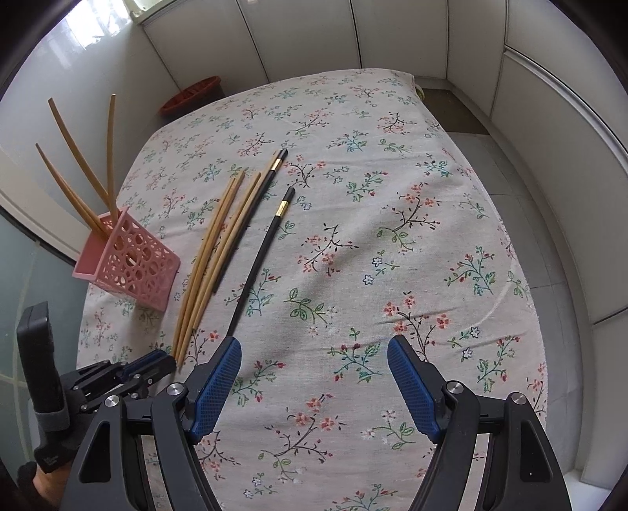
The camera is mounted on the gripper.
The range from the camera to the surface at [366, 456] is 141 mm.
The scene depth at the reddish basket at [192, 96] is 569 mm.
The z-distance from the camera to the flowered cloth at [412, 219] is 210 mm.
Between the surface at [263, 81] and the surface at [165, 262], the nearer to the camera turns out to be the surface at [165, 262].
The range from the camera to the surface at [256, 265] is 222 mm.
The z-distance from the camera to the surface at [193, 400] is 66 mm.
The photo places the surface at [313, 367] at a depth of 178 mm.
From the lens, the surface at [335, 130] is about 284 mm away.
